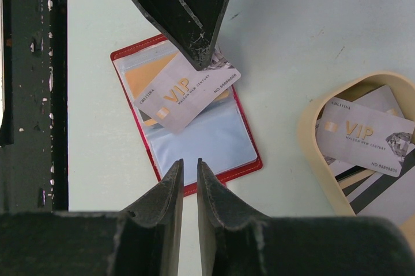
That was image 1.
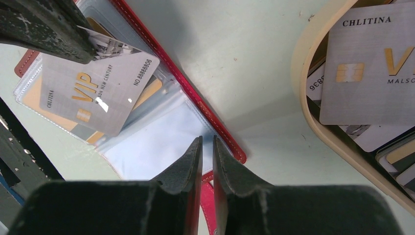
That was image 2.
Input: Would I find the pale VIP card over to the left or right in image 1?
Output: right
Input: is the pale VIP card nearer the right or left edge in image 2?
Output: left
